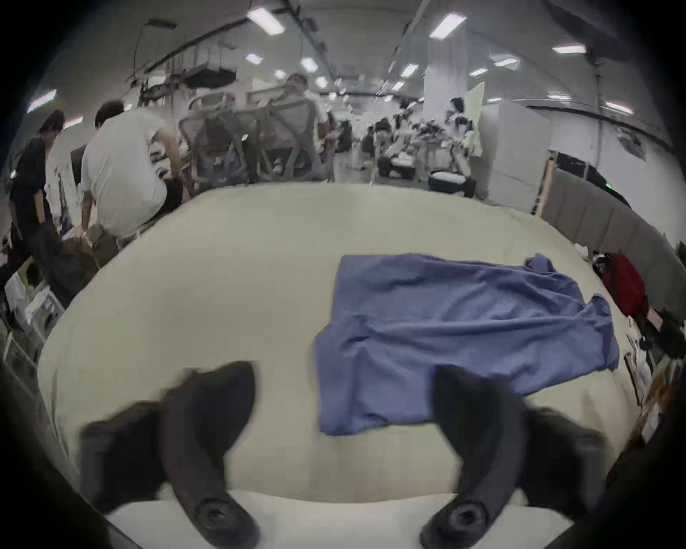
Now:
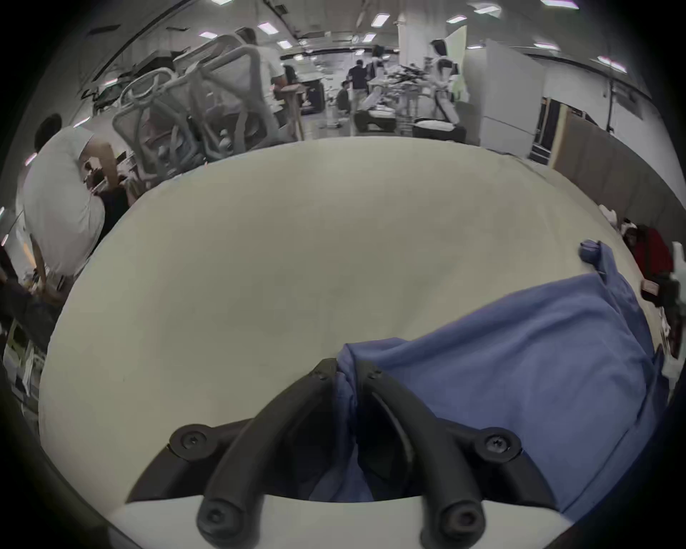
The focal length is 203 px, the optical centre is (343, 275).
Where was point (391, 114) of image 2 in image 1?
[411, 163]
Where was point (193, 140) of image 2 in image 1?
[243, 158]
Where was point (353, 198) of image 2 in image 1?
[385, 225]
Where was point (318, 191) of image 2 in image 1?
[365, 218]
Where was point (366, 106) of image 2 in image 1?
[389, 154]
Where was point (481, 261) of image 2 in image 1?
[450, 258]
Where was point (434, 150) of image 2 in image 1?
[438, 201]
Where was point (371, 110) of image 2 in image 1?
[393, 158]
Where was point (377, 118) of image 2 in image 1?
[398, 166]
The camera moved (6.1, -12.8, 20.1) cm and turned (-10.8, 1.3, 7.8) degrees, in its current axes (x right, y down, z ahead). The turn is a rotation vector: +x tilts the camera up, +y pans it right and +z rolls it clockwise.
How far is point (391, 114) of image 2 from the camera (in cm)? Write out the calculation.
Match in image 1: (411, 163)
Lens distortion: too large to triangulate
Depth ≈ 252.7 cm
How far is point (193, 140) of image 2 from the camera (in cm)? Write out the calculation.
Match in image 1: (243, 158)
Lens distortion: too large to triangulate
Depth ≈ 93.3 cm
